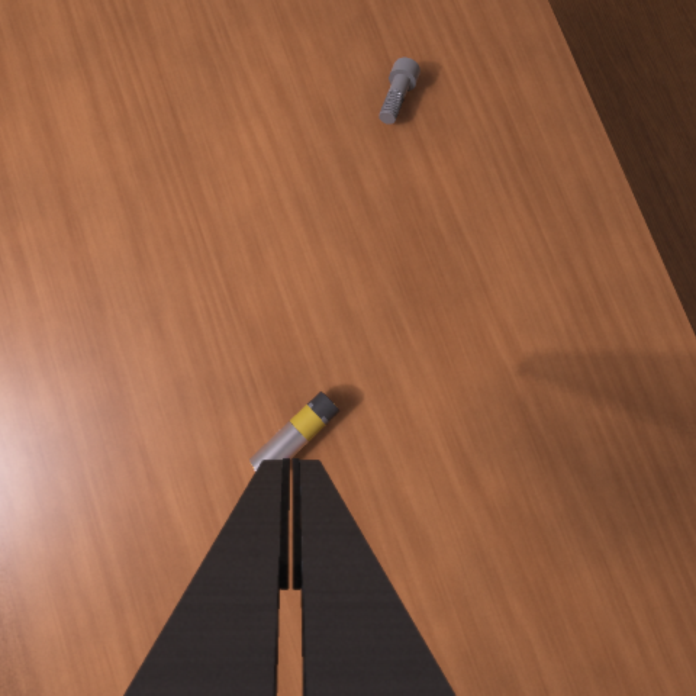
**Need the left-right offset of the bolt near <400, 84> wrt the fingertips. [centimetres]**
right: 6

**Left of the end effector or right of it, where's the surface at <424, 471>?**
right

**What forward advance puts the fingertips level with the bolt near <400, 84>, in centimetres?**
17

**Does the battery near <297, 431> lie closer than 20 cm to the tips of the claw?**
yes

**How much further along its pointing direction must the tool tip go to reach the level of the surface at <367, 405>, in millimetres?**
92

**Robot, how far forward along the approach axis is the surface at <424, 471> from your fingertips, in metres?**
0.07

